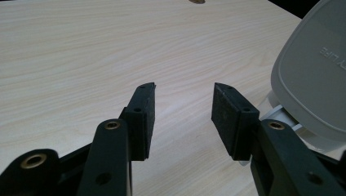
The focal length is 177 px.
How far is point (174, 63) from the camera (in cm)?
29.5
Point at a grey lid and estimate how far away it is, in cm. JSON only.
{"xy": [314, 74], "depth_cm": 11.1}
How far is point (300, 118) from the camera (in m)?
0.125
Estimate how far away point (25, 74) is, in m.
0.236
